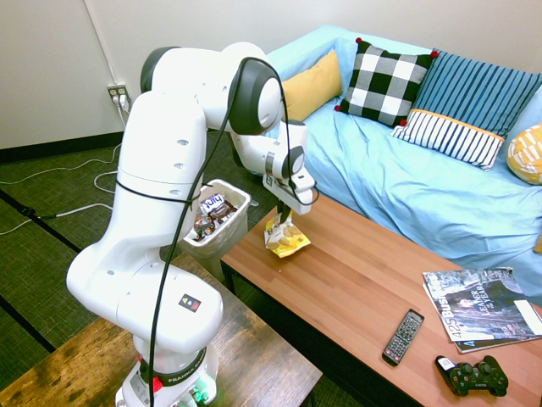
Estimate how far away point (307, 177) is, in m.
0.96
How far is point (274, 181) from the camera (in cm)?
104.7
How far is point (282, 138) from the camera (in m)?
0.87
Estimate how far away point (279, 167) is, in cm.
84.3
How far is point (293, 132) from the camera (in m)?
0.88
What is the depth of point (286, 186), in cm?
98.9
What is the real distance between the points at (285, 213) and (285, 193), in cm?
7.4
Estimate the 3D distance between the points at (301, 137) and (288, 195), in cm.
19.0
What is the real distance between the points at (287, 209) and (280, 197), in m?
0.05
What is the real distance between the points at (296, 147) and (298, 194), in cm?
14.9
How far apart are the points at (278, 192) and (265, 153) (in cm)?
22.0
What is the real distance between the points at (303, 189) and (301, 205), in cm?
4.9
